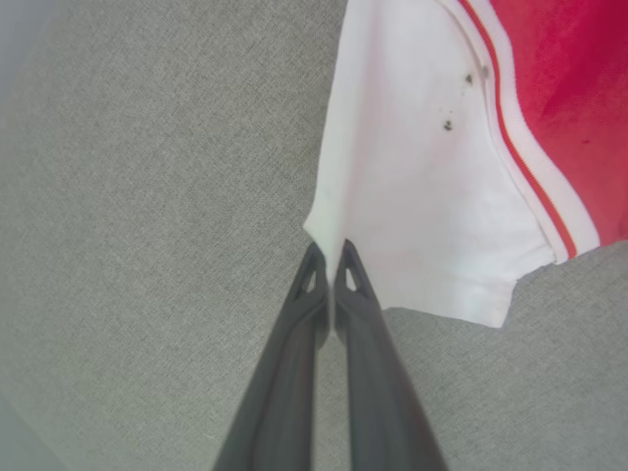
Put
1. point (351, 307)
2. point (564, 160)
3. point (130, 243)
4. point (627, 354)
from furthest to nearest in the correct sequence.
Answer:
1. point (130, 243)
2. point (627, 354)
3. point (564, 160)
4. point (351, 307)

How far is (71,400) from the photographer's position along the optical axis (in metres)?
0.26

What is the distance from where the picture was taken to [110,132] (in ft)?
0.67

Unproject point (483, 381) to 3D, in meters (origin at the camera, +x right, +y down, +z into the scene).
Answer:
(0.093, 0.081, 0.169)

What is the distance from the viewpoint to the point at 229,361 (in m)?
0.21

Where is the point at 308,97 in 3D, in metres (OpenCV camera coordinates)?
(-0.003, -0.071, 0.164)

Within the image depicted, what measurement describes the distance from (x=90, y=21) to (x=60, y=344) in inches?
8.72

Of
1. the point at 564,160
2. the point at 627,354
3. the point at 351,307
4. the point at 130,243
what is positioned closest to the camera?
the point at 351,307

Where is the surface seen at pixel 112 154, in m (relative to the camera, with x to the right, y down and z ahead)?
(-0.123, -0.050, 0.205)

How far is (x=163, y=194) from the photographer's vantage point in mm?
198

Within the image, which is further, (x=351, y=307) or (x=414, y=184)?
(x=414, y=184)

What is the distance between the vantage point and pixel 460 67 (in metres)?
0.13

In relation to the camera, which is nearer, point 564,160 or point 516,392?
point 564,160

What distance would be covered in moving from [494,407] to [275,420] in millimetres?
172

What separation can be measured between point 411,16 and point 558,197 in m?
0.10

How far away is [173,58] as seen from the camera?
0.602 feet

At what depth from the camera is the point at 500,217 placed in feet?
0.47

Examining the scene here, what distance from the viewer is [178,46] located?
0.18 m

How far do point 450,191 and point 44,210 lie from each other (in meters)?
0.26

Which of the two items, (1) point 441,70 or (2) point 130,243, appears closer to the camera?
(1) point 441,70

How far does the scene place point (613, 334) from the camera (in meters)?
0.15

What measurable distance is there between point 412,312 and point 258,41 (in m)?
0.17

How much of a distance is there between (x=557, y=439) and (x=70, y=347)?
326mm
